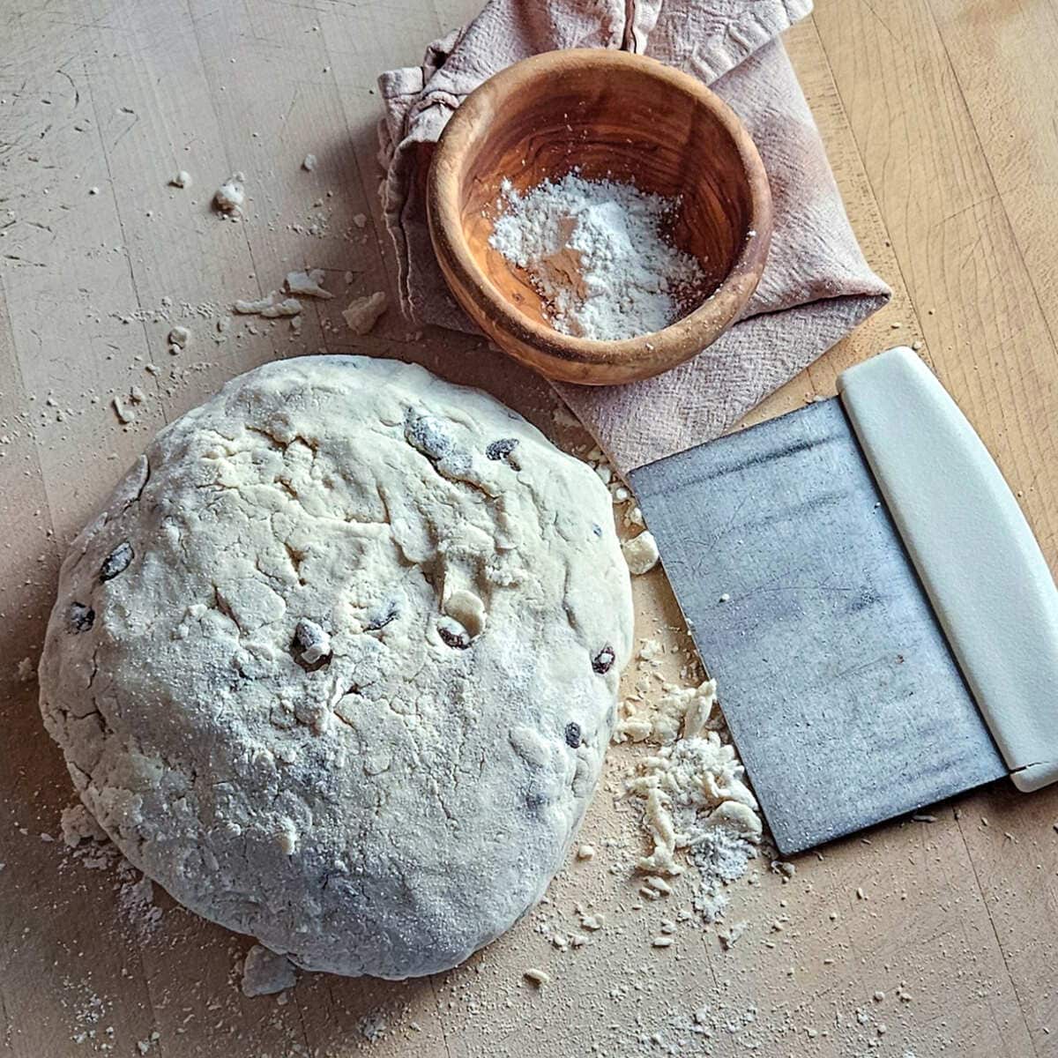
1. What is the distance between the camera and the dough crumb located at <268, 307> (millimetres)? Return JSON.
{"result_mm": 657}
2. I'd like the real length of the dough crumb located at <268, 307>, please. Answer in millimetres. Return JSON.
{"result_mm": 25}
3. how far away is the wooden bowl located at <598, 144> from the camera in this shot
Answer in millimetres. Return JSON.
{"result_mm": 655}
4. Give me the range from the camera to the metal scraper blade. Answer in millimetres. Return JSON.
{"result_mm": 636}
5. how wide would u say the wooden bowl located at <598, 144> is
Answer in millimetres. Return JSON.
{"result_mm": 122}
